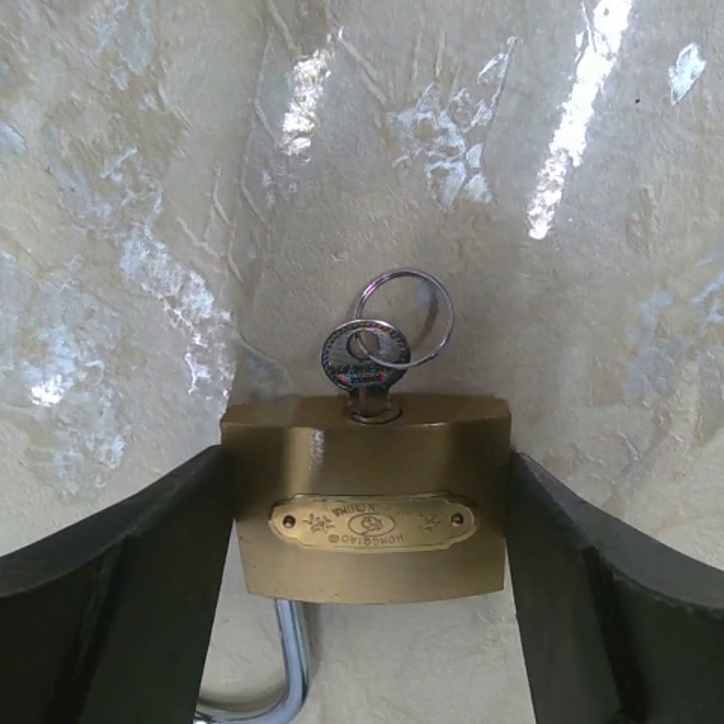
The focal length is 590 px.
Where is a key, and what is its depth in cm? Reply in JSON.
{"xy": [353, 373], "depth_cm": 13.2}
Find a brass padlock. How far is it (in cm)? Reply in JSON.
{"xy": [373, 493], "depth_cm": 13.2}
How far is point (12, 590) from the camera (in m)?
0.06
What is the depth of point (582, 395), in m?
0.14
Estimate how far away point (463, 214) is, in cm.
12.9
